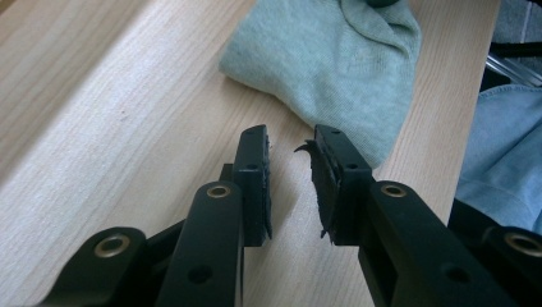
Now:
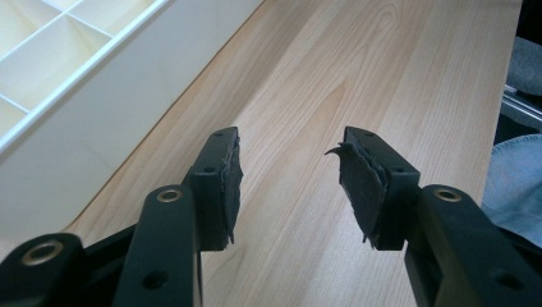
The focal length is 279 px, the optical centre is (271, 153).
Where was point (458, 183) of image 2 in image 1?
[431, 153]
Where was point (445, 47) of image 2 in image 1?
out of view
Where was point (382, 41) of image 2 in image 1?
out of view
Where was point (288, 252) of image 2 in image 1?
hidden
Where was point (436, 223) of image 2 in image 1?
on the gripper
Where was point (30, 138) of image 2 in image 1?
out of view
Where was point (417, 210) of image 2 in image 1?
on the gripper
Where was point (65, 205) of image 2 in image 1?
out of view
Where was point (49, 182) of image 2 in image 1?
out of view
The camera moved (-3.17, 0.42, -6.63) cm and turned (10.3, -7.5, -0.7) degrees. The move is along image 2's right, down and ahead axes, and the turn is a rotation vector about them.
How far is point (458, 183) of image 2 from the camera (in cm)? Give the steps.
In image 1: (431, 153)
Lens distortion: small
With the camera's turn undone = (431, 153) rotated by (-10.3, 7.5, 0.7) degrees = (487, 209)
Shift in x = 487 - 458 = 29 px
Pixels from centre = 487 - 271 = 216 px
Depth = (focal length · move right - pixels from centre · move ahead) / shift = (279 · (-3.17) - 216 · (-6.63)) / 29 = (-884.43 - (-1432.08)) / 29 = 547.65 / 29 = 18.9 cm
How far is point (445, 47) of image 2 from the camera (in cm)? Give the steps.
In image 1: out of view, so can't triangulate
Estimated depth ≈ 24.7 cm
